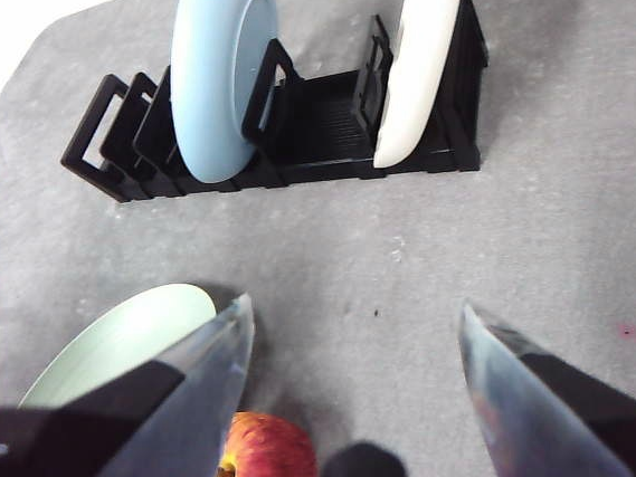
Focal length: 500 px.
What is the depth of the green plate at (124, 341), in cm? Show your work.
True span ≈ 18.1 cm
Edge pixels: (21, 402), (201, 289)
Apparent span = √((201 - 21)² + (402 - 289)²) = 213 px
Distance from the camera = focal length · true span / apparent span = 500 · 18.1 / 213 = 42.5 cm
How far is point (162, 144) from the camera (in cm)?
49.2
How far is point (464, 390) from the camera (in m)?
0.312
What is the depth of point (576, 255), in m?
0.322
